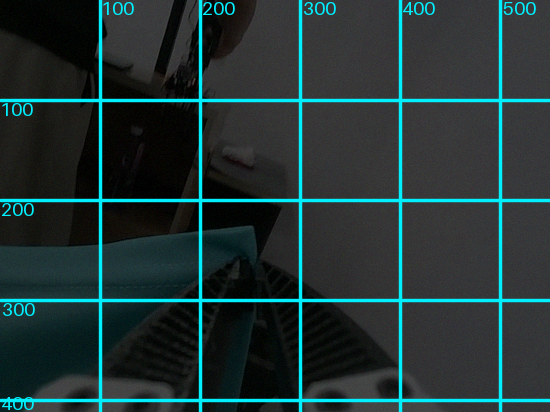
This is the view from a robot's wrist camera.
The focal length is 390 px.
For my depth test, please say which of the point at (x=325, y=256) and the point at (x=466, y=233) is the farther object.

The point at (x=325, y=256)

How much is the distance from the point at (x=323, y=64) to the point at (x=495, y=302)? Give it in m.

About 0.95 m

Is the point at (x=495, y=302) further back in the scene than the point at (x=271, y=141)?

No

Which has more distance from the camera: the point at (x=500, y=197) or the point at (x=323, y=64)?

The point at (x=323, y=64)

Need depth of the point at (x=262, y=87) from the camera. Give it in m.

About 1.42 m

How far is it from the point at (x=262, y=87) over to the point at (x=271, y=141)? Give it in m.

About 0.19 m

